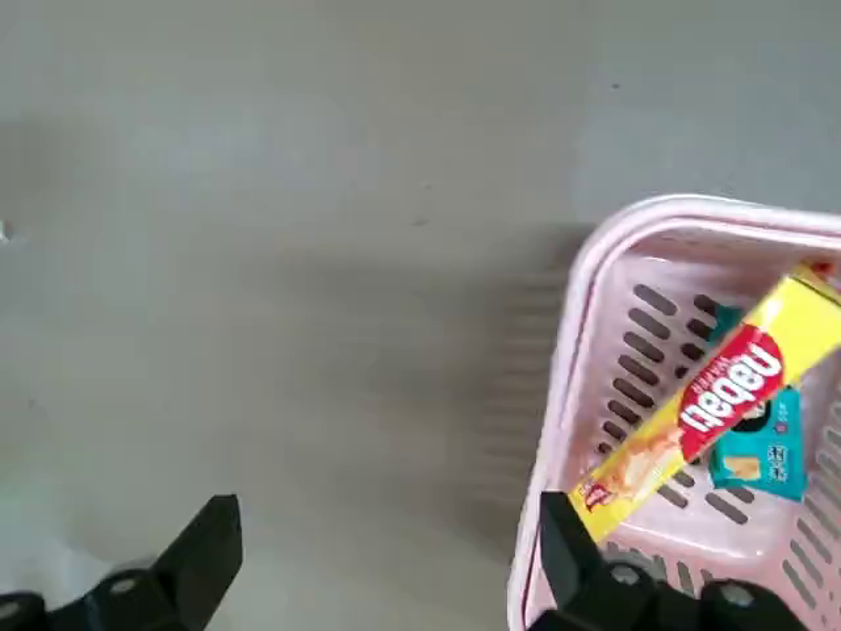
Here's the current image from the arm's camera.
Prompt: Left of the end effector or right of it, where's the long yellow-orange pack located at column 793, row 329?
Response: From what I can see, right.

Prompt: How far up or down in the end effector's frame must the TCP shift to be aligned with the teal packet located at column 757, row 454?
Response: For the arm to point straight at the teal packet located at column 757, row 454, its up/down shift in the gripper frame is 0.057 m down.

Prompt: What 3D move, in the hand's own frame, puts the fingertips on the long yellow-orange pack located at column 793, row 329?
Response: Shift 0.182 m to the right, 0.039 m up and 0.087 m forward.

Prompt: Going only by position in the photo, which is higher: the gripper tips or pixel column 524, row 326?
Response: In the photo, pixel column 524, row 326 appears higher than the gripper tips.

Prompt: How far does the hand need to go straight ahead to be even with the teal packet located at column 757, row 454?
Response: The teal packet located at column 757, row 454 is 0.176 m ahead.

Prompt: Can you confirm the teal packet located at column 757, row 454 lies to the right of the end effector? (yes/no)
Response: Yes

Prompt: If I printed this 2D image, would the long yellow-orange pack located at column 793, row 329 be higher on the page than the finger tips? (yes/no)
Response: Yes.

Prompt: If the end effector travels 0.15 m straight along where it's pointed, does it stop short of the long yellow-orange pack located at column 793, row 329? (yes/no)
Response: No

